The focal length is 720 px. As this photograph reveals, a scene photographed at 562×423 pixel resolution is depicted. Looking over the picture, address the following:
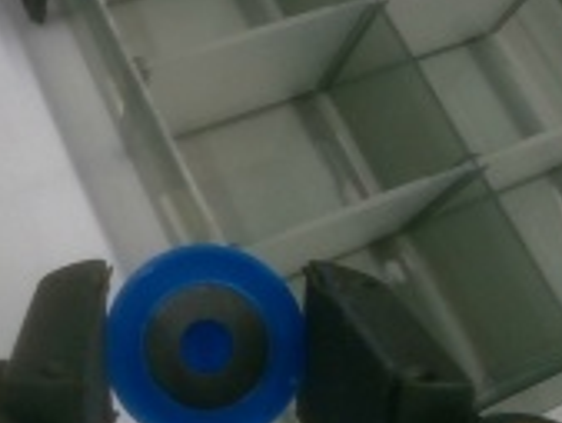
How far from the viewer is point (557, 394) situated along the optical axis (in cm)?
16.4

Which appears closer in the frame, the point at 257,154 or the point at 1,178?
the point at 1,178

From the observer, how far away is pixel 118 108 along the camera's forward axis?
0.194 meters

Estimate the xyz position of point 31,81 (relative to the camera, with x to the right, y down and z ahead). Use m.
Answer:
(-0.070, -0.037, 0.197)

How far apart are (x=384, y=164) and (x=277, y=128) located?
0.031 meters

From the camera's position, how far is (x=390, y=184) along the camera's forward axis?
0.686 feet

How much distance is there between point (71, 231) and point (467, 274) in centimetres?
10.1

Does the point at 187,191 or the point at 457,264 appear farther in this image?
the point at 457,264

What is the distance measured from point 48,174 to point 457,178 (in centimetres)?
10.2

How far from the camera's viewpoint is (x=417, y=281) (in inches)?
8.09

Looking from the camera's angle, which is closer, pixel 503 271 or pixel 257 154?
pixel 503 271

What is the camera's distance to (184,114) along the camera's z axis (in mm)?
192

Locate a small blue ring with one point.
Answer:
(201,348)

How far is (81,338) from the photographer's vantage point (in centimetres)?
7.5

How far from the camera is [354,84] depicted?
20.7cm

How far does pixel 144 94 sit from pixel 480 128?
0.117m

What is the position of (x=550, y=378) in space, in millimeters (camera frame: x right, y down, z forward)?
(55, 35, 161)

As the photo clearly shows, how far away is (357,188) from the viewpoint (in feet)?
0.699
